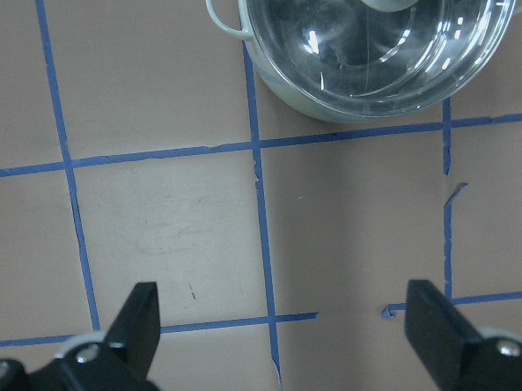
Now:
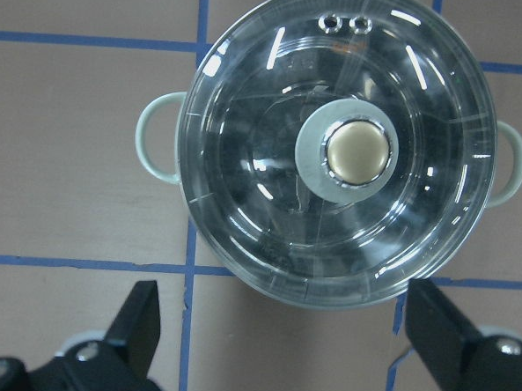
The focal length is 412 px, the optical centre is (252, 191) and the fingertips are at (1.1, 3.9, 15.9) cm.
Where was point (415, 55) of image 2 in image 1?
out of view
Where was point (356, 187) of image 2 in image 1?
out of view
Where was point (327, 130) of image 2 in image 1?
out of view
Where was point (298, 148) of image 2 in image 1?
out of view
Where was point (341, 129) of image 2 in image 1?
out of view
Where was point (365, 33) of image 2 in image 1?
out of view
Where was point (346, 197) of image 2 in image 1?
[396, 5]
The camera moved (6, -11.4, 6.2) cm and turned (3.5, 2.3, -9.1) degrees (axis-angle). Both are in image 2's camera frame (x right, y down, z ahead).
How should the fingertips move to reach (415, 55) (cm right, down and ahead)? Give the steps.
Same point in image 1: out of view, so can't triangulate
Estimated depth ≈ 31.7 cm
Right of the camera = (x - centre x) * depth / focal length = (415 - 252) * 31.7 / 412 = 12.5 cm
Down from the camera = (y - centre y) * depth / focal length = (55 - 191) * 31.7 / 412 = -10.5 cm
Offset = (right, down, depth) - fingertips = (12.5, -10.5, 31.7) - (1.1, 3.9, 15.9) = (11.4, -14.4, 15.8) cm
Is that point where the fingertips would close? no
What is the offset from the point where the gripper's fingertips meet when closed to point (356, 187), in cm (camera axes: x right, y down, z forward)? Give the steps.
Same point in image 1: out of view, so can't triangulate
Estimated depth ≈ 25.2 cm
Right of the camera = (x - centre x) * depth / focal length = (356 - 252) * 25.2 / 412 = 6.4 cm
Down from the camera = (y - centre y) * depth / focal length = (187 - 191) * 25.2 / 412 = -0.2 cm
Offset = (right, down, depth) - fingertips = (6.4, -0.2, 25.2) - (1.1, 3.9, 15.9) = (5.3, -4.1, 9.3) cm
Is that point where the fingertips would close? no
